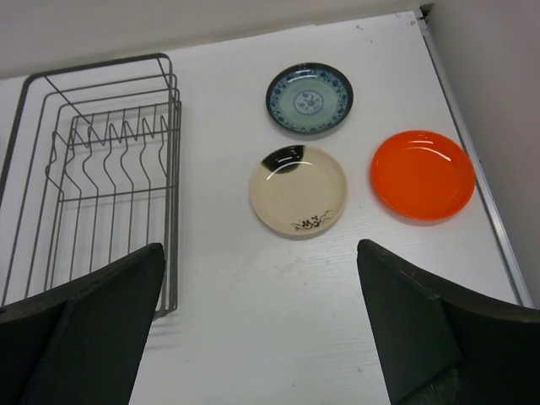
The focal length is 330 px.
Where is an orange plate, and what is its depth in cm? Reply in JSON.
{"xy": [423, 173], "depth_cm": 51.4}
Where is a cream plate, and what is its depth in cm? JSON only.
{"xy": [299, 190], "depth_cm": 53.4}
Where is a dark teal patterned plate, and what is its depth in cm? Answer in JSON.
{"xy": [310, 96], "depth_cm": 59.5}
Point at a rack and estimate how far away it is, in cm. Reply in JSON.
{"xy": [90, 193], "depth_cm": 57.5}
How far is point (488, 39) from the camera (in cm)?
52.4
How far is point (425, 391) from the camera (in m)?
0.084
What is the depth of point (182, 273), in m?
0.507
